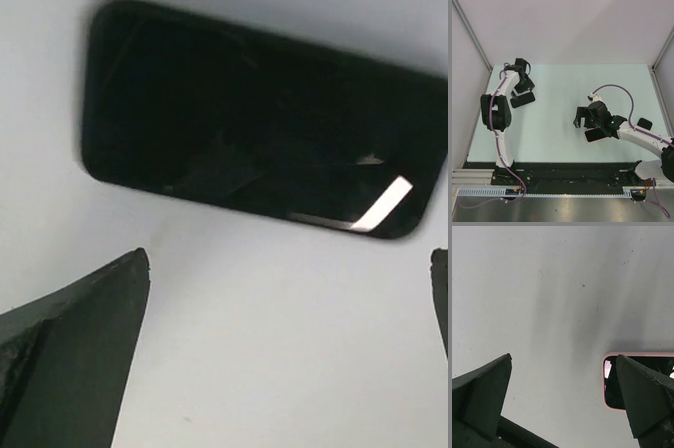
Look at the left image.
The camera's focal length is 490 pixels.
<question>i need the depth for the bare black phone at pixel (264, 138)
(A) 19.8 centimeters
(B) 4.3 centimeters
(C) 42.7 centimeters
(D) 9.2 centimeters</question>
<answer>(A) 19.8 centimeters</answer>
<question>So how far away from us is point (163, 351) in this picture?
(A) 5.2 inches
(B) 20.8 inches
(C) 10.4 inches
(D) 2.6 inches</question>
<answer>(C) 10.4 inches</answer>
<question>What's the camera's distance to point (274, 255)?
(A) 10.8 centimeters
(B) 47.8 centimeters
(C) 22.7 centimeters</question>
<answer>(C) 22.7 centimeters</answer>
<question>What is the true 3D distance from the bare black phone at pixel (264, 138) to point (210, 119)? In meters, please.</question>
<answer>0.023 meters</answer>
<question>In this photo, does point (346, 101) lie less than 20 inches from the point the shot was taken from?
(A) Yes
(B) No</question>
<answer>(A) Yes</answer>
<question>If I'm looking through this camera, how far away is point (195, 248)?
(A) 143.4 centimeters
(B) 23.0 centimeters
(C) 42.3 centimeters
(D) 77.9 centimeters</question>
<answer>(B) 23.0 centimeters</answer>
